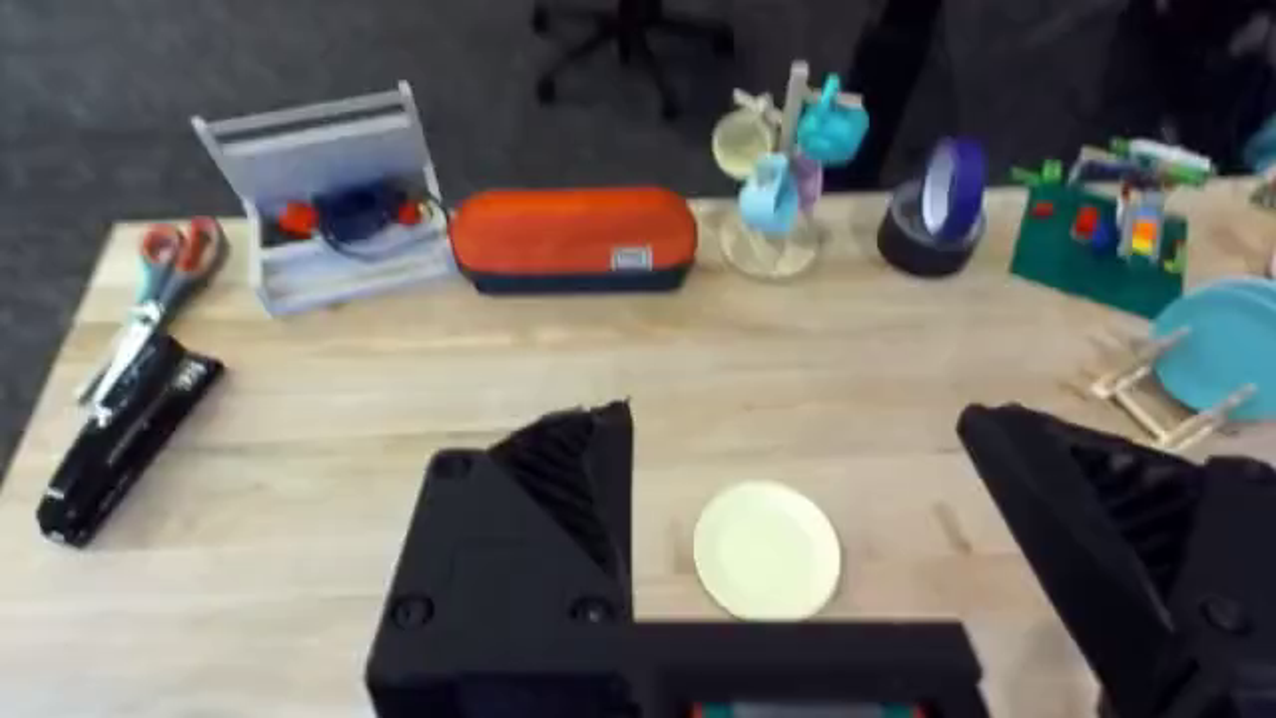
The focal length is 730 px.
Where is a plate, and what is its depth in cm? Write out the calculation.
Location: (768, 551)
Endpoints: (694, 550), (840, 550)
Size in the image = 840 - 694 = 146 px
Real size ≈ 11.5 cm
Depth = focal length × real size / size in the image = 730 × 11.5 / 146 = 57.5 cm
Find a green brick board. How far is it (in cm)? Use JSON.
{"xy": [1057, 262], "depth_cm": 74.0}
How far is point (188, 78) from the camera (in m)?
2.298
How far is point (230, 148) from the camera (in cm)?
64.8
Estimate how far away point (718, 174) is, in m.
2.060
